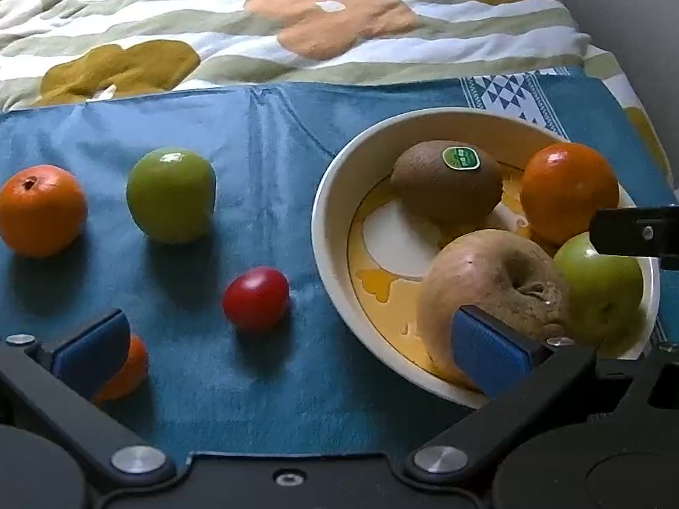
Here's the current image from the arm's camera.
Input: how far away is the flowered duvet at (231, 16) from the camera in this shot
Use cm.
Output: About 80.8 cm
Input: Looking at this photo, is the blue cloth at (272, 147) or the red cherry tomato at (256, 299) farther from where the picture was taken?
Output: The blue cloth
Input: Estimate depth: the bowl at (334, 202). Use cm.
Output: About 27.5 cm
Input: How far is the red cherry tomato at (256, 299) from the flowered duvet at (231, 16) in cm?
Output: About 66.8 cm
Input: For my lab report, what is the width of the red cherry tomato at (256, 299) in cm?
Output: About 3.5 cm
